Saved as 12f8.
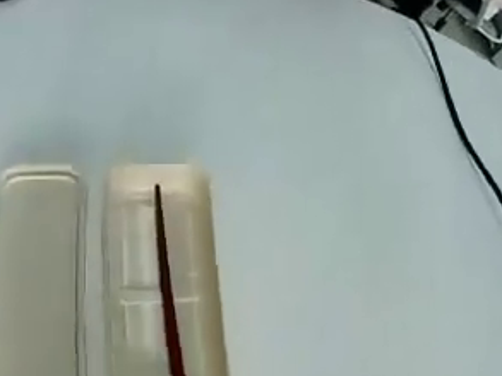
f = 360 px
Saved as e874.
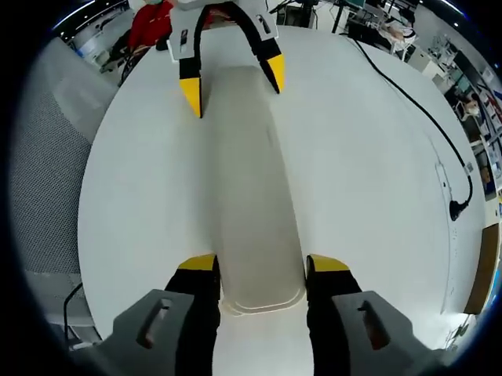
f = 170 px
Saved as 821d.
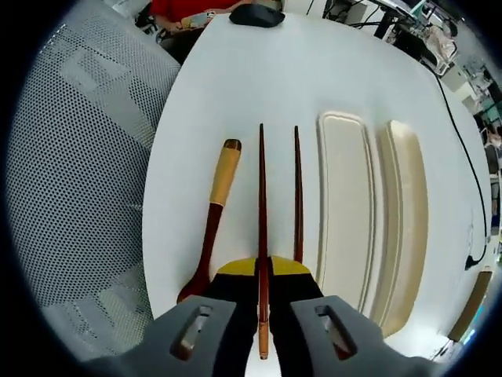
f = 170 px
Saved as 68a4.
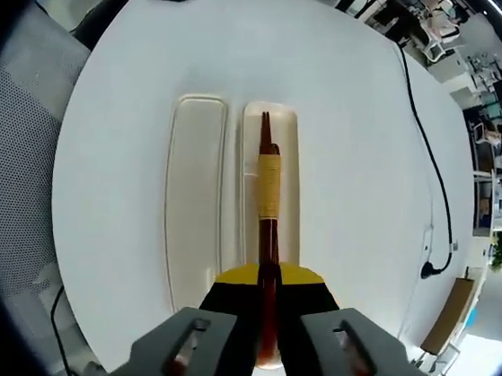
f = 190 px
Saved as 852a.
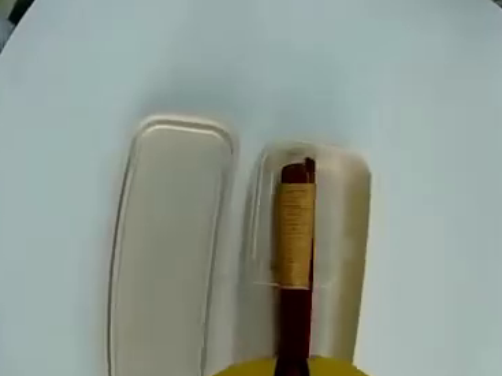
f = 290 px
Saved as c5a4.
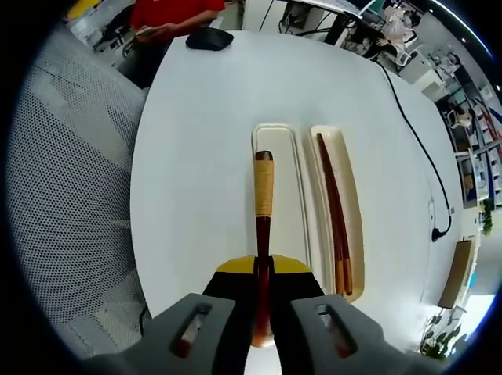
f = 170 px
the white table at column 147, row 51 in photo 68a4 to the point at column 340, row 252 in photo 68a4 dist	0.332 meters
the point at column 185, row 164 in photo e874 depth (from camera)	0.149 meters
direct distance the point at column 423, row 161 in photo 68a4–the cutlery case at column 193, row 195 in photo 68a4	0.383 meters
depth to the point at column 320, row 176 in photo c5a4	0.185 meters
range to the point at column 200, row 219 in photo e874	0.132 meters
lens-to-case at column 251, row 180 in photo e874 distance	0.111 meters
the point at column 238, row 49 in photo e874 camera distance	0.232 meters
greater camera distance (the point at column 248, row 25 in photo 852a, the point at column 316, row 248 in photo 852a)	the point at column 248, row 25 in photo 852a
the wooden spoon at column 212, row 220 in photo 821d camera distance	0.126 meters
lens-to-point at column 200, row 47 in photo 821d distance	0.177 meters
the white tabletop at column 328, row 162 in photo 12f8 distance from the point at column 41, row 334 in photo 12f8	0.206 meters
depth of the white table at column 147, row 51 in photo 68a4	0.160 meters
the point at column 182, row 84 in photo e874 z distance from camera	0.131 meters
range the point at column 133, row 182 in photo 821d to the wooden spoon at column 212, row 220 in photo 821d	0.105 meters
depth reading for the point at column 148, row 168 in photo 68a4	0.158 meters
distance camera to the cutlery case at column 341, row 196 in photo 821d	0.131 meters
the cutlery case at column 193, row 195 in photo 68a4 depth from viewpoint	0.165 meters
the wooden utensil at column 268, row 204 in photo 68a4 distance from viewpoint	0.127 meters
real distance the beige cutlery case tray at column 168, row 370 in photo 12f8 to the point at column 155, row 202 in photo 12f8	0.086 meters
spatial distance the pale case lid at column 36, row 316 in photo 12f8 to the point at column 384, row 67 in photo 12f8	0.369 meters
